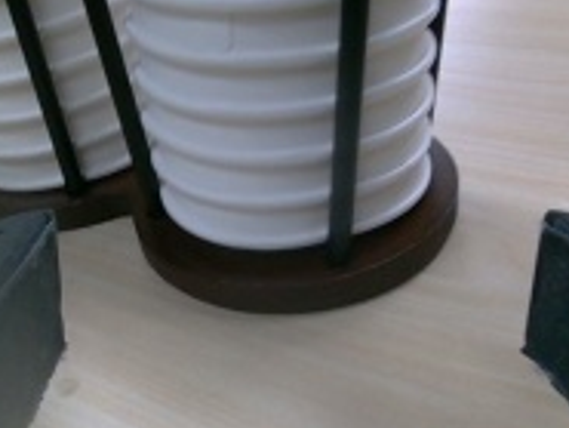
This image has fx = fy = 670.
**Question:** Need depth of the surface at (561, 404) from the camera. I need it in m. Answer in a sentence.
**Answer:** In this image, the depth of the surface at (561, 404) is roughly 0.156 m.

**Question:** Could you tell me how far apart the surface at (549, 346) and the surface at (561, 404) really are? I need it in m. Answer in a sentence.
**Answer:** The surface at (561, 404) lies at a distance from the surface at (549, 346) of about 0.067 m.

**Question:** Check whether the surface at (549, 346) lies at a greater depth than the surface at (90, 133).
**Answer:** no

